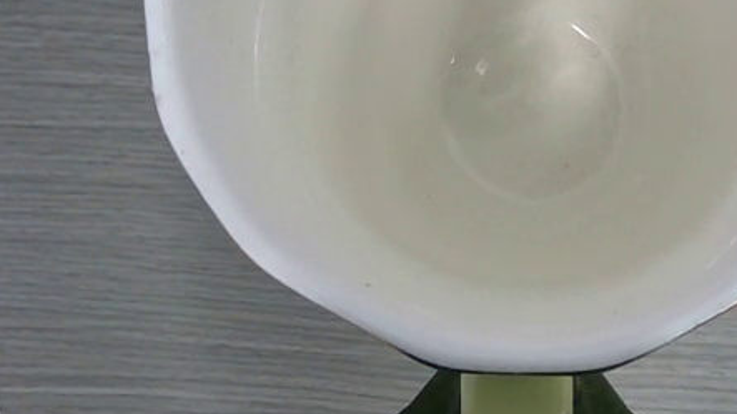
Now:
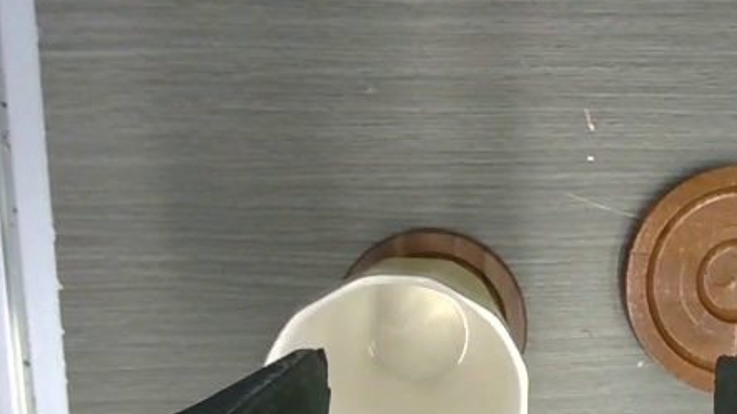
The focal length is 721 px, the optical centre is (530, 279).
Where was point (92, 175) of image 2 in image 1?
out of view
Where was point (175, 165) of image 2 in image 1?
out of view
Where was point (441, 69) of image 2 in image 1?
out of view
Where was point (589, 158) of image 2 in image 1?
out of view
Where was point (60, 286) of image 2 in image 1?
out of view
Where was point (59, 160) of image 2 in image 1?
out of view
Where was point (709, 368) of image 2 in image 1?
out of view
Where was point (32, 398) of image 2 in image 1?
out of view
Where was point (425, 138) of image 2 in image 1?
out of view
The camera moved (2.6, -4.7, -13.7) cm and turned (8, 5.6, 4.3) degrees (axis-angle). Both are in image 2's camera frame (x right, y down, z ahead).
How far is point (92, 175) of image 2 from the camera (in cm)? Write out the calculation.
In image 1: out of view, so can't triangulate
Depth ≈ 32.0 cm
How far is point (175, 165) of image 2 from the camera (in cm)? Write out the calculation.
In image 1: out of view, so can't triangulate
Depth ≈ 32.2 cm
